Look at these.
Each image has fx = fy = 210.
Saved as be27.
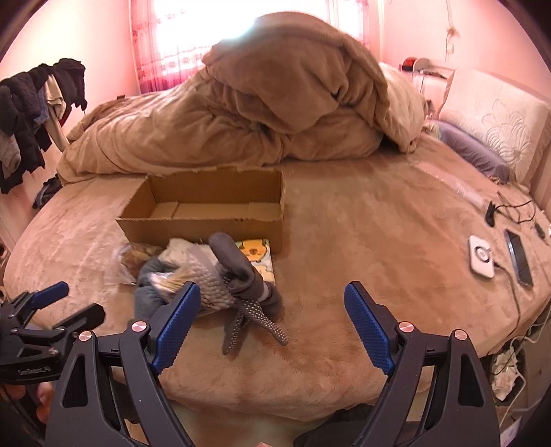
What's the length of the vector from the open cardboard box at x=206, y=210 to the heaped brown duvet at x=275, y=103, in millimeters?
247
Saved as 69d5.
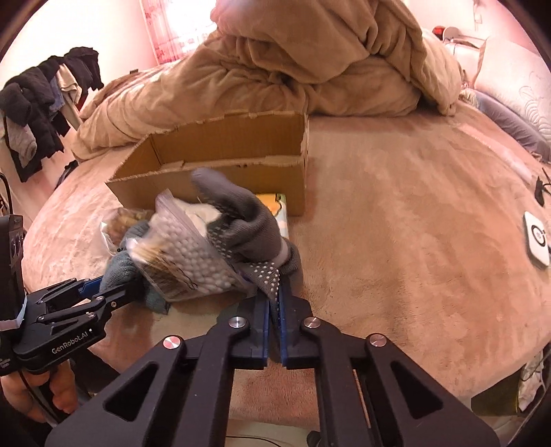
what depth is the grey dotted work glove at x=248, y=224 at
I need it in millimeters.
110
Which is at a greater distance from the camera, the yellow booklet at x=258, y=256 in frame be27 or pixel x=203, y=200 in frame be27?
pixel x=203, y=200 in frame be27
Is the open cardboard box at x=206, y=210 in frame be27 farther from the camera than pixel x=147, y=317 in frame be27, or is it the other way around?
open cardboard box at x=206, y=210 in frame be27
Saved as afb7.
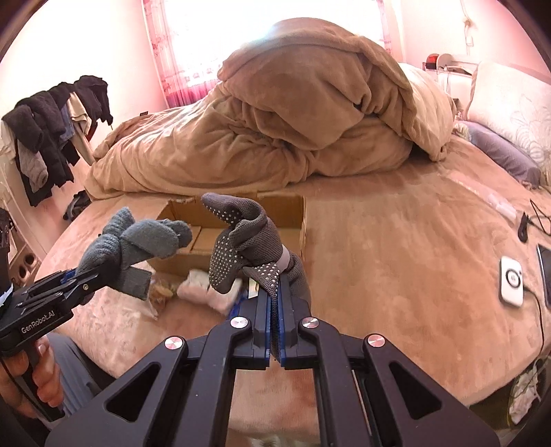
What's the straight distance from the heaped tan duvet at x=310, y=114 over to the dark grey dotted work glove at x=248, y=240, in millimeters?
319
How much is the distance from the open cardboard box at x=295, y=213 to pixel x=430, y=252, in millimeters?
236
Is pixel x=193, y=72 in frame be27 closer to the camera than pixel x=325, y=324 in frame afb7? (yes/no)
No.
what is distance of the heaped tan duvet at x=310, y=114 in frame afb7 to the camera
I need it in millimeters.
341
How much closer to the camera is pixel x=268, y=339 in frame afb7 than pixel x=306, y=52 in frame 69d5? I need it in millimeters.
193
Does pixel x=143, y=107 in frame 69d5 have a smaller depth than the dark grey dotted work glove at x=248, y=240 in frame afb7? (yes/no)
No.
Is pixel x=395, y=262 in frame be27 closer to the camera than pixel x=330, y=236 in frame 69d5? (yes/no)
No.
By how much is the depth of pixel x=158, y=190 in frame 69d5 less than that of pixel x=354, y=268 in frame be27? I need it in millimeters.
57
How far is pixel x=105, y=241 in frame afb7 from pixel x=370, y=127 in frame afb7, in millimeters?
525
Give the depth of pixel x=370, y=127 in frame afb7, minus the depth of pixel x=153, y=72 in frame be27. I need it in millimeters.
-1536
